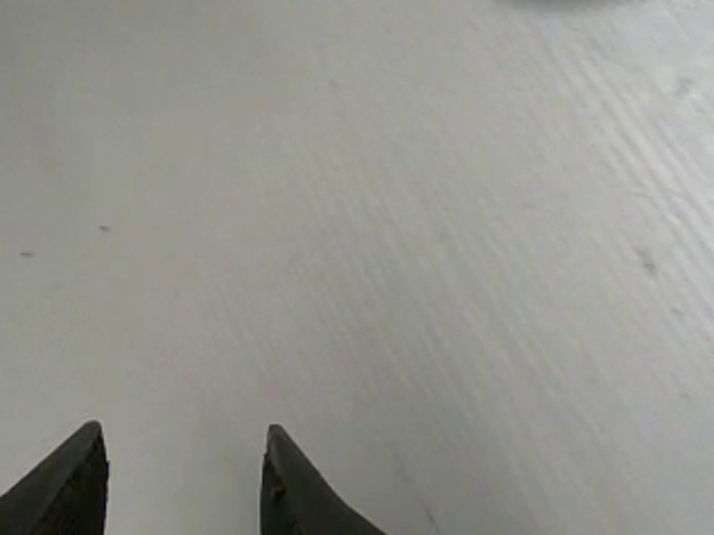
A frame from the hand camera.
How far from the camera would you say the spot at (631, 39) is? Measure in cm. 27.0 cm
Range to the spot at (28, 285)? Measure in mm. 318 mm
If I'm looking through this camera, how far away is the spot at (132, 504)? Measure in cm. 30.2 cm
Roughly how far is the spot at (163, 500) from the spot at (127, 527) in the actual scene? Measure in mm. 18 mm
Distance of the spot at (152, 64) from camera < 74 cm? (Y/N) Y
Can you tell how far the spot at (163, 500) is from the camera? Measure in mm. 299 mm
